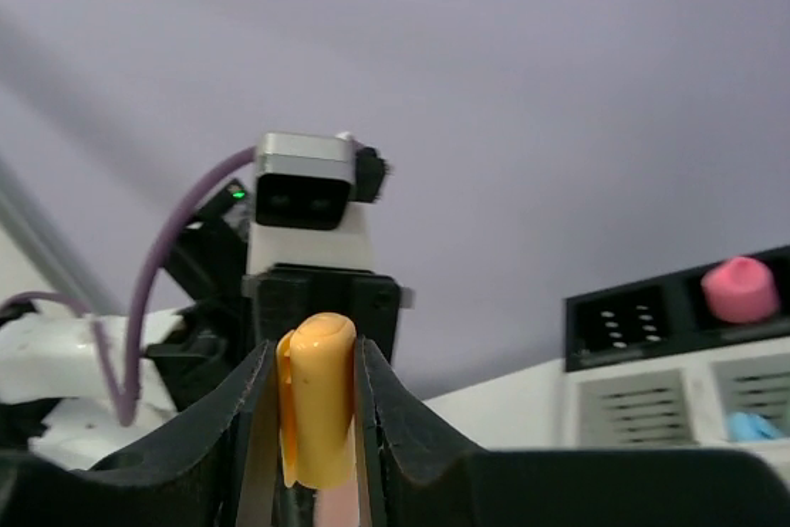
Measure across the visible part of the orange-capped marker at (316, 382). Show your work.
Physical span ~ 4.3 cm
Edges: (315, 488), (317, 314)
Apparent span = sqrt((317 - 315)**2 + (488 - 314)**2) = 174 px
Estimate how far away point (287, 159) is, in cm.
24.1
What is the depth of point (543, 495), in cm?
3.2
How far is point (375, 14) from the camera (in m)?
0.551
